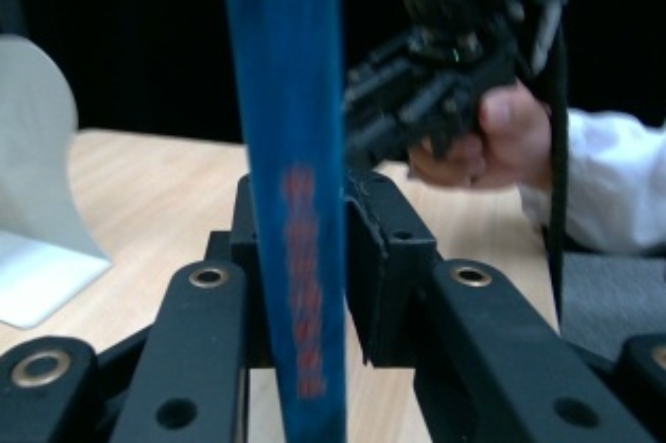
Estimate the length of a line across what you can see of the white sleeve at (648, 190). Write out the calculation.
Actual span: about 8.8 cm
Endpoints: (646, 254), (651, 129)
Span in the image = sqrt((651 - 646)^2 + (254 - 129)^2) = 125 px
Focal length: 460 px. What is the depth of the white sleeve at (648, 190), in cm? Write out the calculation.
Depth = focal length * actual span / span in the image = 460 * 8.8 / 125 = 32.4 cm
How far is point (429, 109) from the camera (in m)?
0.244
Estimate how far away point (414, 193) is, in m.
0.474
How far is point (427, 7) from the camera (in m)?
0.267
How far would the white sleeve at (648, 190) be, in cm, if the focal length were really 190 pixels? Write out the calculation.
Depth = focal length * actual span / span in the image = 190 * 8.8 / 125 = 13.4 cm
